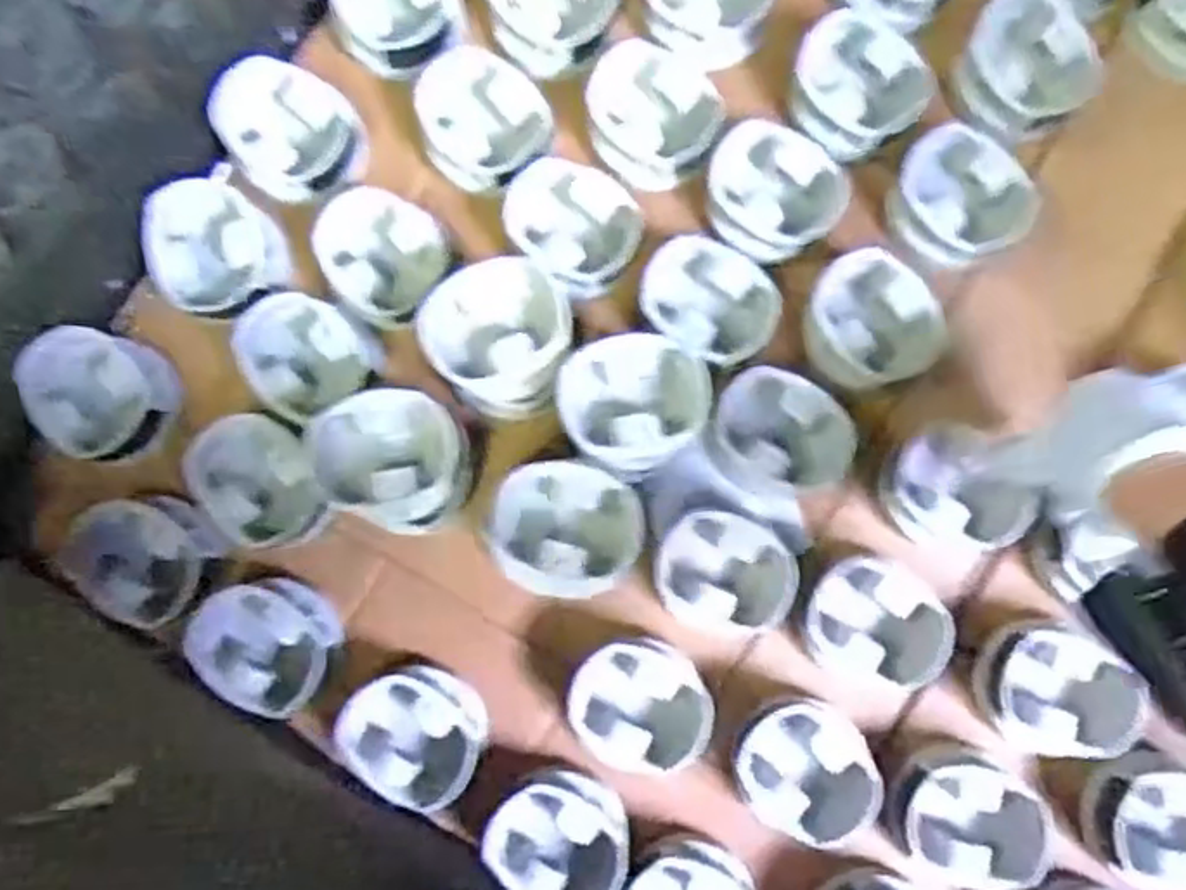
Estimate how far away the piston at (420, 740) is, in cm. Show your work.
Endpoints: (345, 701), (473, 775)
True span ≈ 8.7 cm
Span in the image = √((473 - 345)² + (775 - 701)²) = 148 px
Focal length ≈ 1040 px
Distance from the camera = focal length × true span / span in the image = 1040 × 8.7 / 148 = 61.1 cm
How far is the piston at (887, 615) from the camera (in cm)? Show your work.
Endpoints: (807, 599), (955, 643)
True span ≈ 9.0 cm
Span in the image = √((955 - 807)² + (643 - 599)²) = 154 px
Distance from the camera = focal length × true span / span in the image = 1040 × 9.0 / 154 = 60.8 cm
